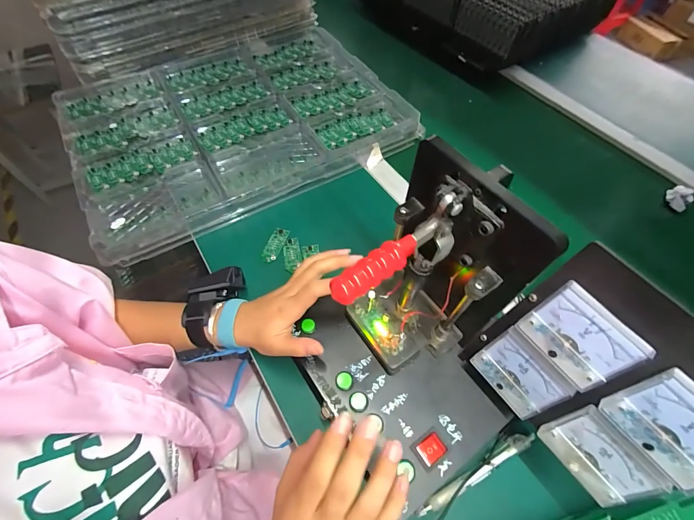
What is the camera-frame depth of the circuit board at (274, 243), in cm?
47.5
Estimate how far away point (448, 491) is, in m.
0.324
